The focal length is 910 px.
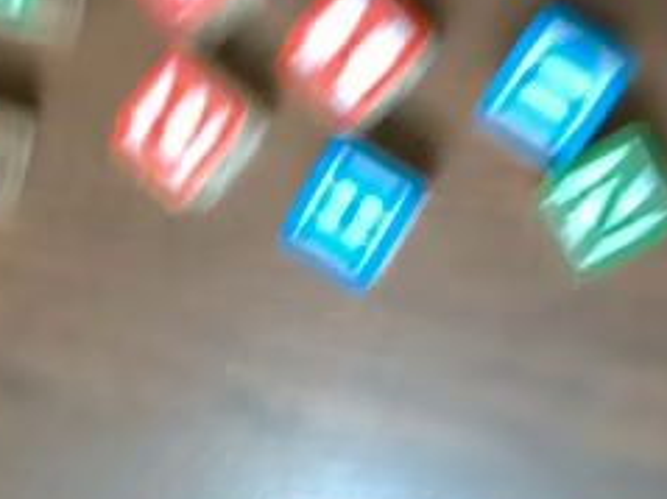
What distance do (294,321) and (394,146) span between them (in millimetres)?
65

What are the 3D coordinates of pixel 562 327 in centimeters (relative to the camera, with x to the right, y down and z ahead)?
(7.1, 2.4, 27.6)

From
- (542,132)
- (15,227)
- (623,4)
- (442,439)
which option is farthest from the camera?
(15,227)

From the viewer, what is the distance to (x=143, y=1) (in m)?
0.296

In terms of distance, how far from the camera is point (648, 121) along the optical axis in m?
0.267

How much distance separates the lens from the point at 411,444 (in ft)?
0.947

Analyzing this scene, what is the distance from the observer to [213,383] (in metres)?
0.301

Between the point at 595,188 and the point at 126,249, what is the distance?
0.153m

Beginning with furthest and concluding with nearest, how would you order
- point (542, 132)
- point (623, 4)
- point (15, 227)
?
point (15, 227)
point (623, 4)
point (542, 132)

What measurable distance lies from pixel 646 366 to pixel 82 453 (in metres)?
0.189

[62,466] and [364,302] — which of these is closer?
[364,302]

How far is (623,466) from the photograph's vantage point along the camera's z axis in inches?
10.84

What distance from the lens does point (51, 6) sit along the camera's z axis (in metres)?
0.281

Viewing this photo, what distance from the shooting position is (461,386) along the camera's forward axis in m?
0.284

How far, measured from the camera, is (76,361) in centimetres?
31.0

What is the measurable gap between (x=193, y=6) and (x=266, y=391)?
122 millimetres

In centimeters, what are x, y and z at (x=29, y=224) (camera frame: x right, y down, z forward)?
(-10.0, -0.8, 31.0)

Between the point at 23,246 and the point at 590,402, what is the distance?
0.193m

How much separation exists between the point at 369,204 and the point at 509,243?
51 mm

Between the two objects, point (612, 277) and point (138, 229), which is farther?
point (138, 229)

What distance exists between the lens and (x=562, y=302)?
0.276 meters

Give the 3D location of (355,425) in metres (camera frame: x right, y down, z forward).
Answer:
(0.008, 0.057, 0.292)

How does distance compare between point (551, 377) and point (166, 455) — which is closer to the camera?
point (551, 377)
